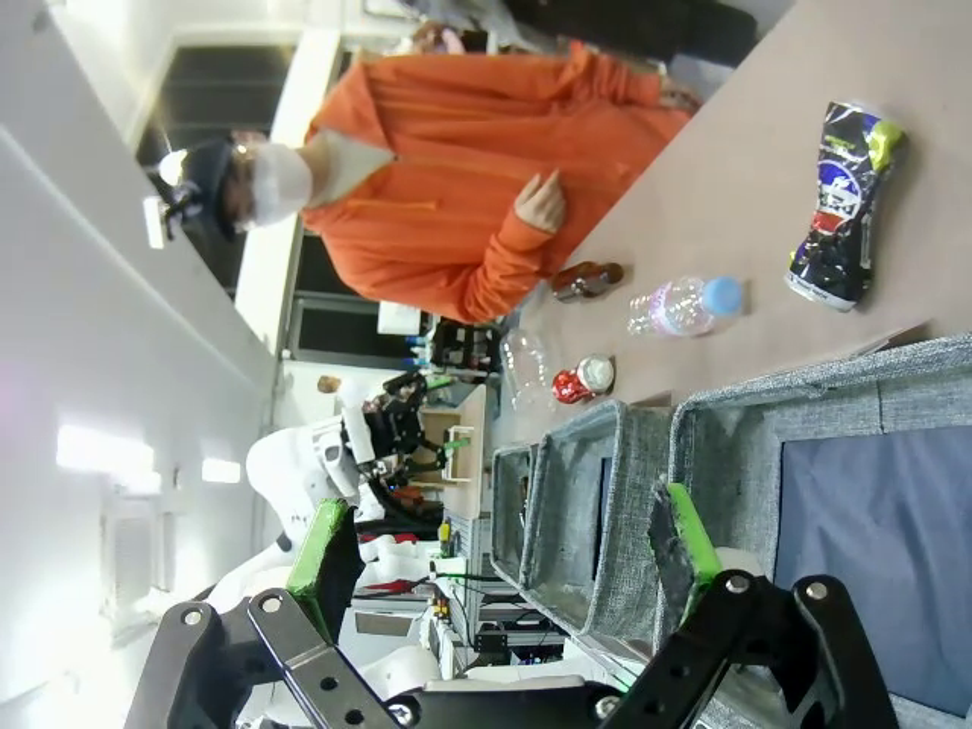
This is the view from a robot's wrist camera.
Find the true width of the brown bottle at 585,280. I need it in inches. I'd say 2.1 in.
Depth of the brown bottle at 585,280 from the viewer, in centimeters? It's about 74.1 cm away.
